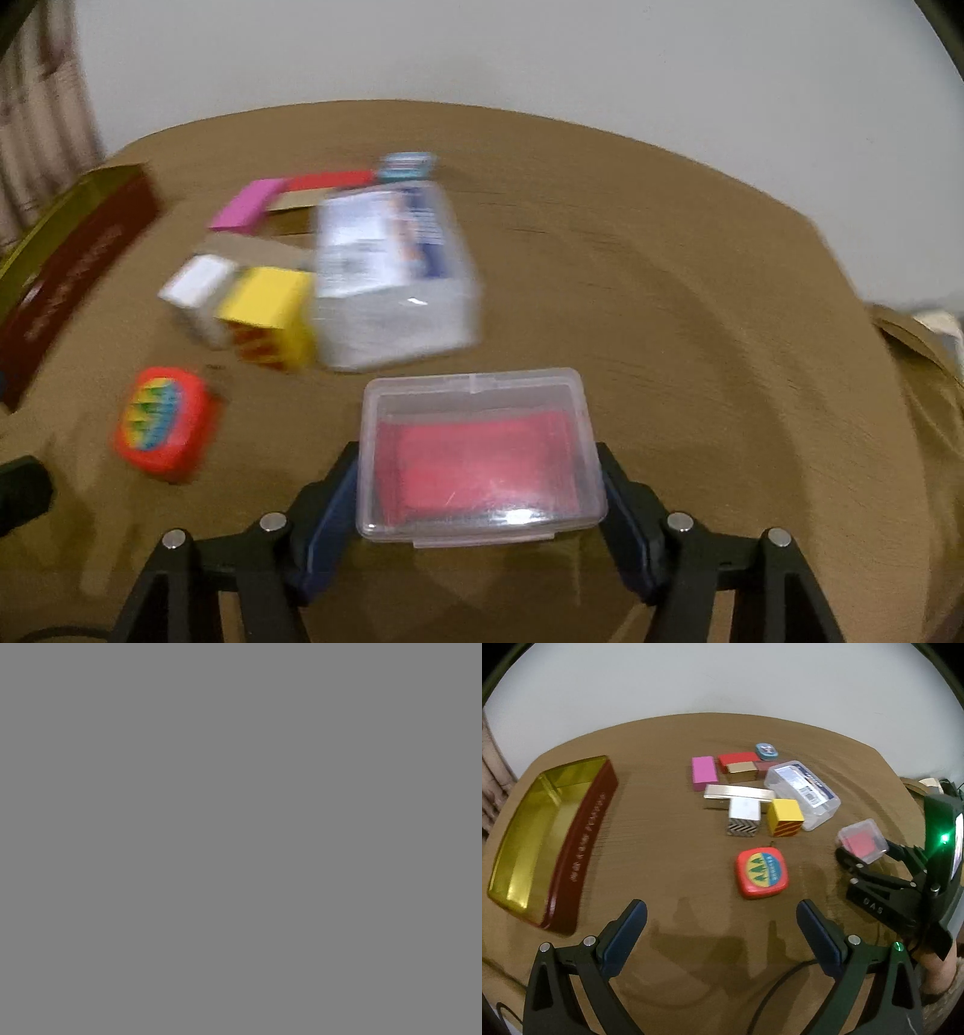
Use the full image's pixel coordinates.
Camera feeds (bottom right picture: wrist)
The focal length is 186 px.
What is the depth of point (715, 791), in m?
0.193
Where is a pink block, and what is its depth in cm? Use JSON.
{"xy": [703, 773], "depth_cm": 21.5}
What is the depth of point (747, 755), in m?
0.233
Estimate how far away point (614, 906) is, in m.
0.147
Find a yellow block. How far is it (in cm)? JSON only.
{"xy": [784, 816], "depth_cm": 16.8}
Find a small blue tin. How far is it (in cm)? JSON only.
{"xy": [767, 751], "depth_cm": 23.4}
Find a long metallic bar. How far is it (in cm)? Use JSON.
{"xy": [737, 791], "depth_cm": 18.9}
